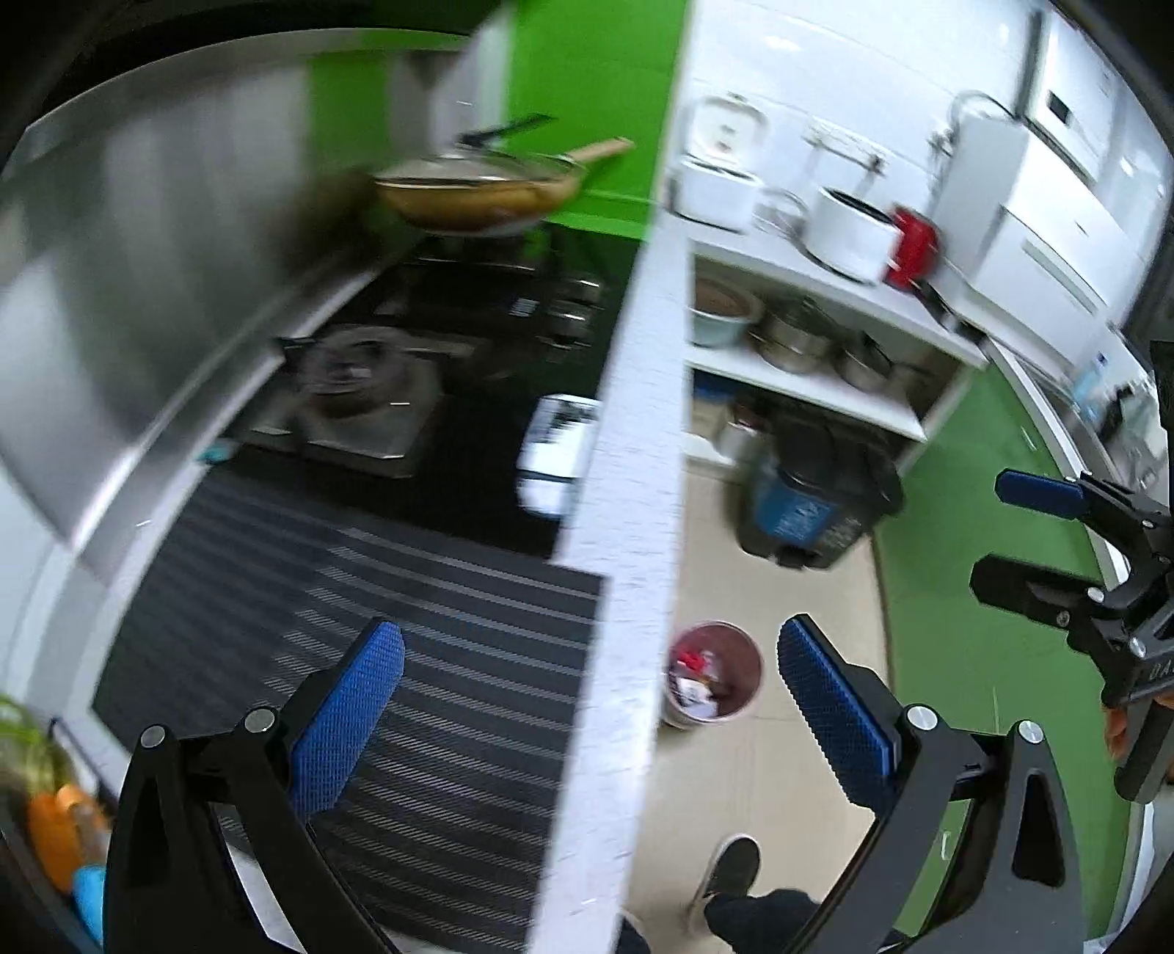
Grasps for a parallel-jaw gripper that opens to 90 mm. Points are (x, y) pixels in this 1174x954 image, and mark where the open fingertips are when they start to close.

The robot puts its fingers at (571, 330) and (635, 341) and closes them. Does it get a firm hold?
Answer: No

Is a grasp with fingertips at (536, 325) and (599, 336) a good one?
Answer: Yes

